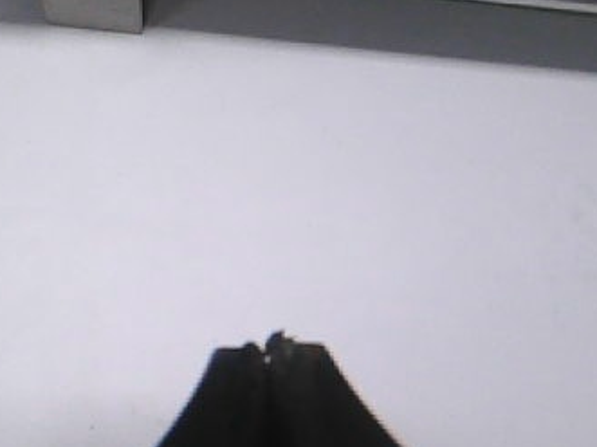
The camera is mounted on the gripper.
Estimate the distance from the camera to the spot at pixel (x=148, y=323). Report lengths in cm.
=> ~29.7 cm
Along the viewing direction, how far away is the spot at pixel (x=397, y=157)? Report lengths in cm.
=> ~32.2 cm
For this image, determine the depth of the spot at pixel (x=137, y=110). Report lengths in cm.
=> ~31.1 cm
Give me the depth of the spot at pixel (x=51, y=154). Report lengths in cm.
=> ~30.3 cm
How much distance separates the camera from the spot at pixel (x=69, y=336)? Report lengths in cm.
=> ~29.2 cm
